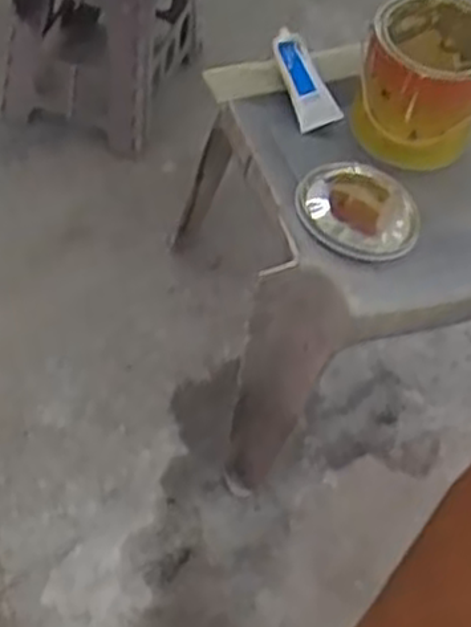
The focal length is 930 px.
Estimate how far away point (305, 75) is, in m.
1.195
